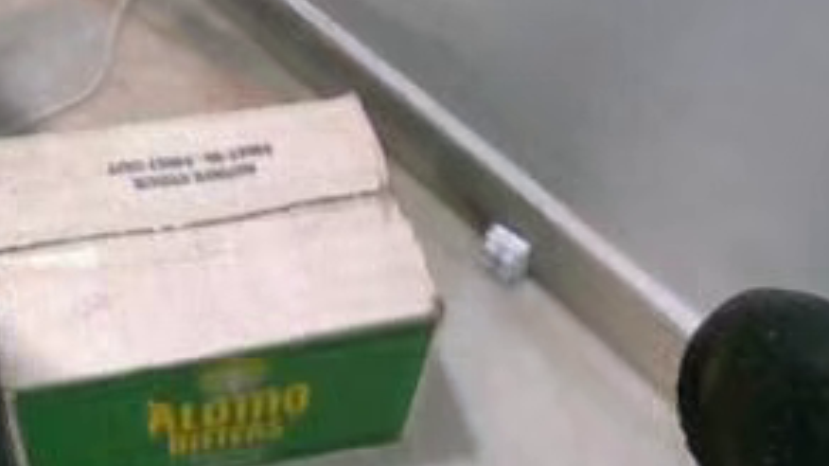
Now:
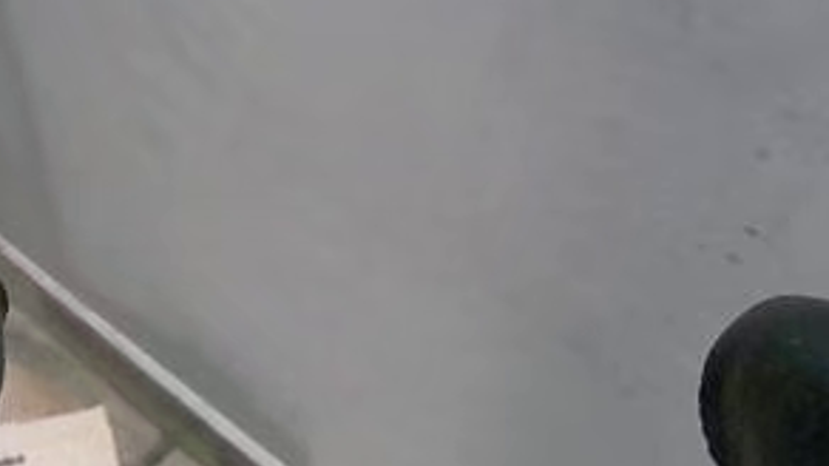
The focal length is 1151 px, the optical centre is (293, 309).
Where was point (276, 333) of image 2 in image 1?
[585, 30]
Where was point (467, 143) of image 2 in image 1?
out of view
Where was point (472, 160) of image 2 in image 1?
out of view
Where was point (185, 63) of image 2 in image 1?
out of view
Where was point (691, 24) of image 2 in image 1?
out of view
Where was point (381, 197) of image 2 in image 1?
out of view
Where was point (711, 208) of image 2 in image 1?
out of view
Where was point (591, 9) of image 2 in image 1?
out of view
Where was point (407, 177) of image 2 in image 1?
out of view
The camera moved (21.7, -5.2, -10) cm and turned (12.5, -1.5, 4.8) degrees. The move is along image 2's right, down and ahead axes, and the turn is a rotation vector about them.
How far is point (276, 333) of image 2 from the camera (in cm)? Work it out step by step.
In image 1: (585, 30)
Lens distortion: small
Without the rotation = (585, 30) rotated by (-12.5, 1.5, -4.8) degrees = (594, 261)
Parallax in x = 594 - 276 = 318 px
Pixels from centre = 594 - 293 = 301 px
Depth = (focal length · move right - pixels from centre · move ahead) / parallax = (1151 · 21.7 - 301 · (-10)) / 318 = (24976.7 - (-3010)) / 318 = 27986.7 / 318 = 88.0 cm
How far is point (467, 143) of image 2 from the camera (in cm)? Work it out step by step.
In image 1: out of view, so can't triangulate
Estimated depth ≈ 61.0 cm
